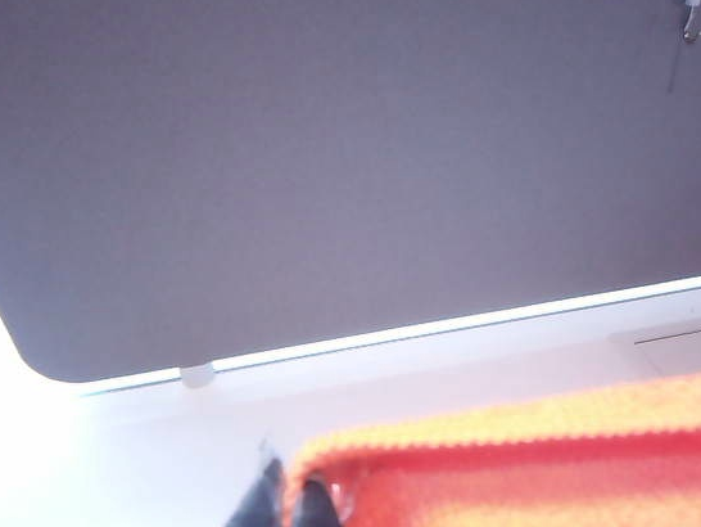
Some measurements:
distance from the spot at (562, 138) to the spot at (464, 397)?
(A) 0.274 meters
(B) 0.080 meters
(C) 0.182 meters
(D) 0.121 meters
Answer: C
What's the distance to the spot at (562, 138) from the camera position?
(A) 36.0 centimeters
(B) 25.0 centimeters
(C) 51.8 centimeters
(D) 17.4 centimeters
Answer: A
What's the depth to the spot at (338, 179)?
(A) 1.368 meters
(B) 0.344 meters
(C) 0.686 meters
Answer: B
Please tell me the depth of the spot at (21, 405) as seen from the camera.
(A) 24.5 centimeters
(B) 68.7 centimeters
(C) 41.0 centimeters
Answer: C
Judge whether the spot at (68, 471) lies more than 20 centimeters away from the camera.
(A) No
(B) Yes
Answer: B
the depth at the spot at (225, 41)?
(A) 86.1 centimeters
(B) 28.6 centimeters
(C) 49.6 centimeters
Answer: B
